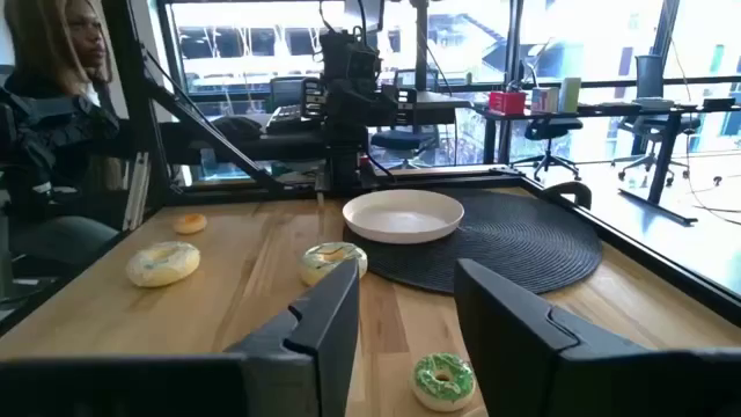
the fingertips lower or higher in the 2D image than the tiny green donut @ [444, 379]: Higher
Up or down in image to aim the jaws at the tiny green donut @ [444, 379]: Down
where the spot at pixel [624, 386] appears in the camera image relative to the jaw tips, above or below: Below
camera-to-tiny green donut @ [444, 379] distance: 11.4 inches
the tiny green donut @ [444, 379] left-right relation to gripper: Right
